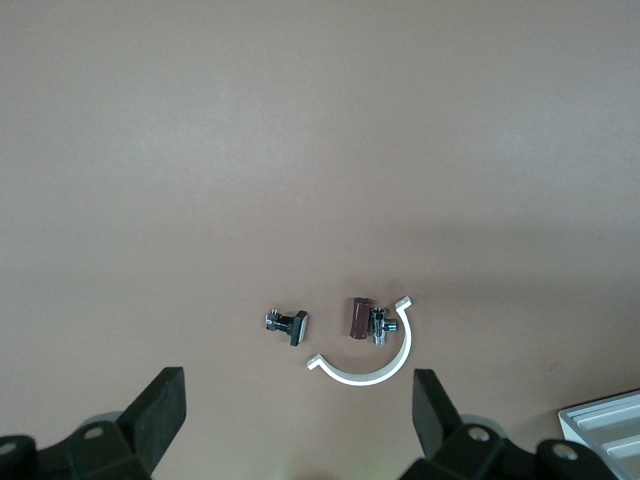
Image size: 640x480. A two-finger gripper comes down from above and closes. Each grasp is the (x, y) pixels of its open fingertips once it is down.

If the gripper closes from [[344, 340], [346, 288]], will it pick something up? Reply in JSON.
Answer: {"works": false, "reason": "slips"}

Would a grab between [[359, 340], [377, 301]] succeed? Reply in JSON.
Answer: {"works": true}

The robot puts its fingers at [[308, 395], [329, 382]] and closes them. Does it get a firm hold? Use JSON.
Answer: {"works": false, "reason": "misses"}

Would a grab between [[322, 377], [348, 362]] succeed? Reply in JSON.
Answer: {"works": true}

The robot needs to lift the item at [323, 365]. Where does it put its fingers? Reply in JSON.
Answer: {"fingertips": [[383, 352], [400, 376]]}

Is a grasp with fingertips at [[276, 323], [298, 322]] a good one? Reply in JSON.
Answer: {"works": false, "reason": "too_narrow"}

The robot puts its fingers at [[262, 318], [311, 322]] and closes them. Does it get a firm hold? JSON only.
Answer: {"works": true}

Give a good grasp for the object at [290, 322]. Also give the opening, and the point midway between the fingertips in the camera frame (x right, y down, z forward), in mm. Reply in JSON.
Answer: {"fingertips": [[263, 326], [311, 326]], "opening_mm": 79, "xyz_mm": [-59, 135, 637]}

